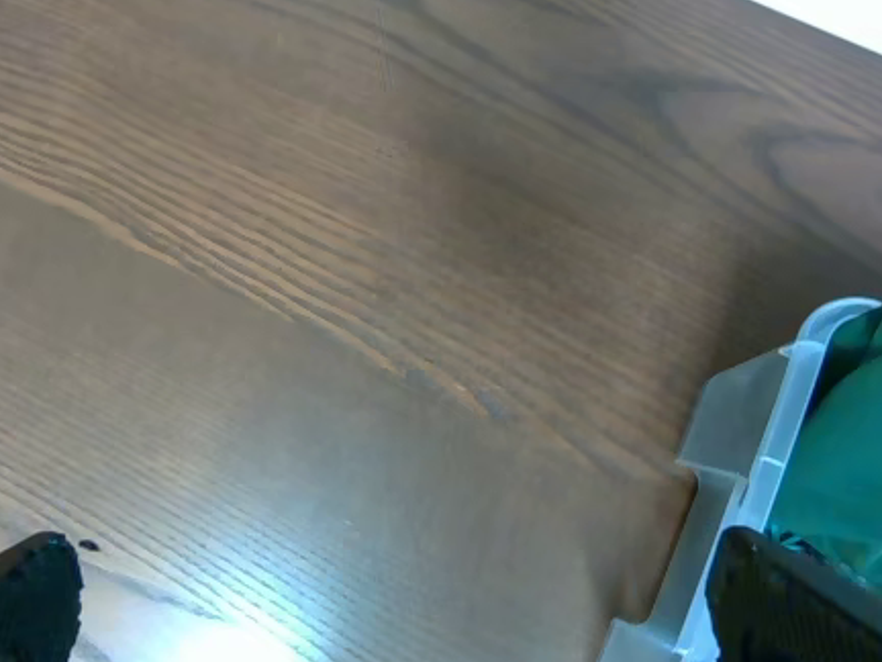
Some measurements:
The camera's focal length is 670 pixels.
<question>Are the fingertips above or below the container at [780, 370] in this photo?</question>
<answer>The fingertips appear below the container at [780, 370] in the photo.</answer>
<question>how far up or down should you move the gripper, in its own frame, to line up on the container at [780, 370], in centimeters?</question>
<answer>For the arm to point straight at the container at [780, 370], its up/down shift in the tool frame is 8.1 cm down.</answer>
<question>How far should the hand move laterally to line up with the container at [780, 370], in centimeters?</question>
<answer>18.9 cm to the right to line up with the container at [780, 370].</answer>
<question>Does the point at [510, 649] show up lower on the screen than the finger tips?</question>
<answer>Yes.</answer>
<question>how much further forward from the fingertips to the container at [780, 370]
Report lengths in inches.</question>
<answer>Approx. 7.8 in.</answer>
